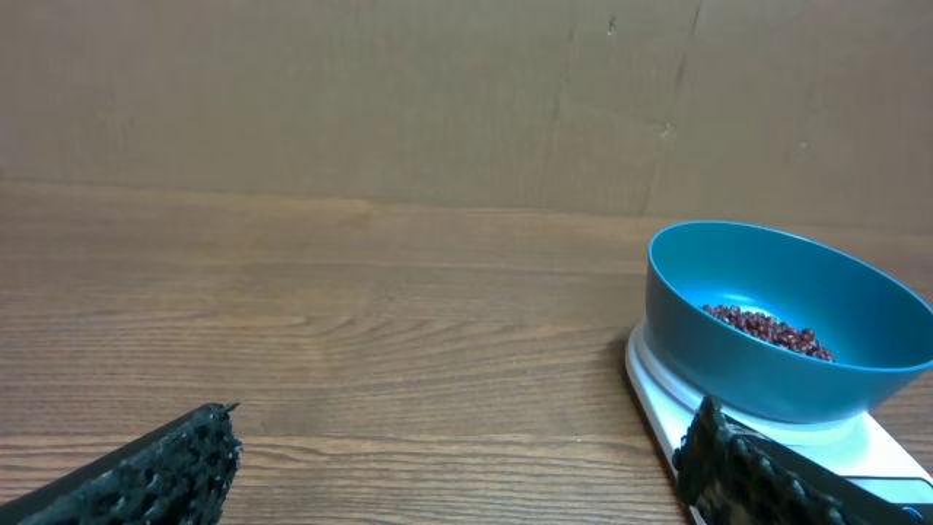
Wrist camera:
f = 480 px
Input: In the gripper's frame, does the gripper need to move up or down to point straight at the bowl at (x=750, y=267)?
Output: down
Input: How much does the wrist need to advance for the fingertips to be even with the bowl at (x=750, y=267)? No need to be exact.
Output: roughly 268 mm
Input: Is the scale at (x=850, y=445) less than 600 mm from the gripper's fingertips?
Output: yes
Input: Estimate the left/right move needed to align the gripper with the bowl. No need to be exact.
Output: right 226 mm
